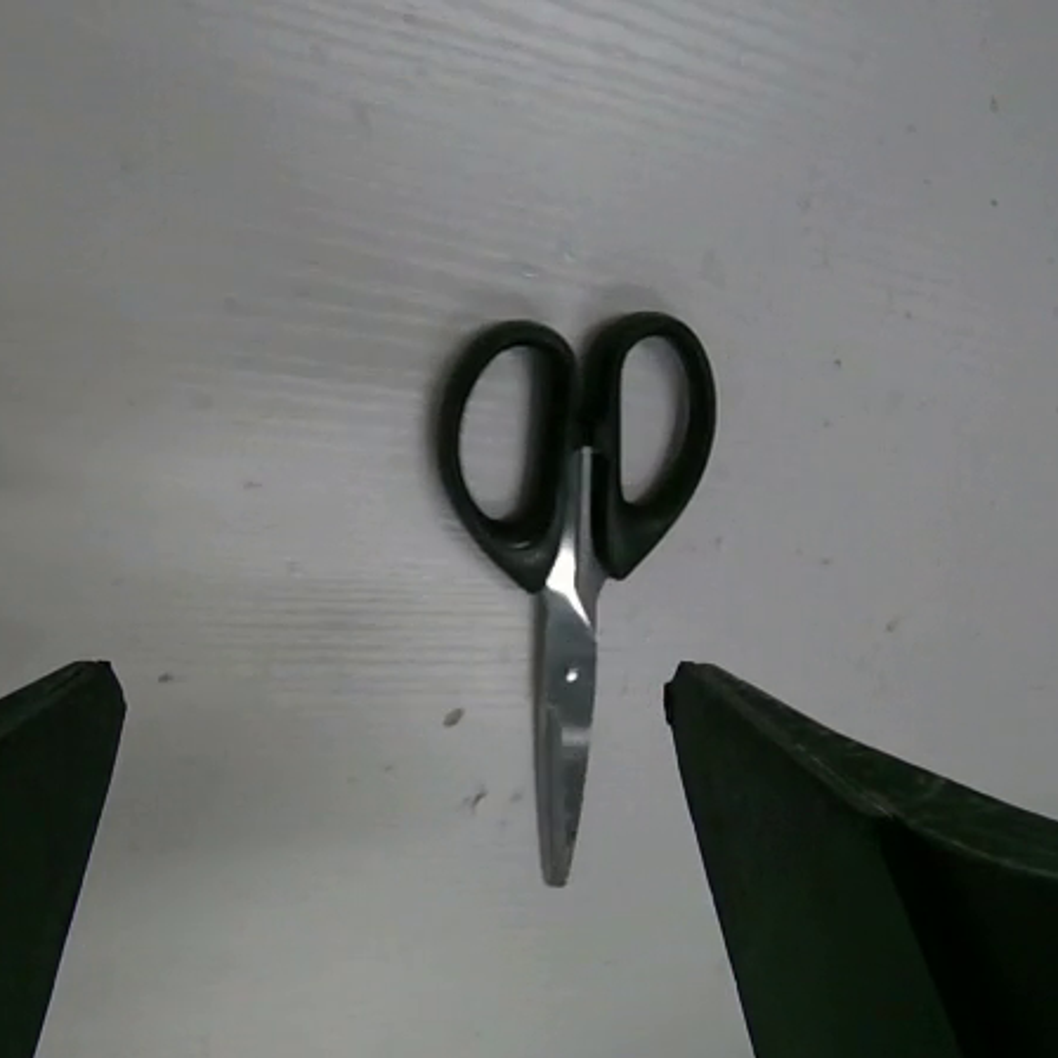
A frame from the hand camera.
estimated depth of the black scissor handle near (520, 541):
20.8cm
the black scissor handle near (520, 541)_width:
2.9cm
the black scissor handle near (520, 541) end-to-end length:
5.1cm
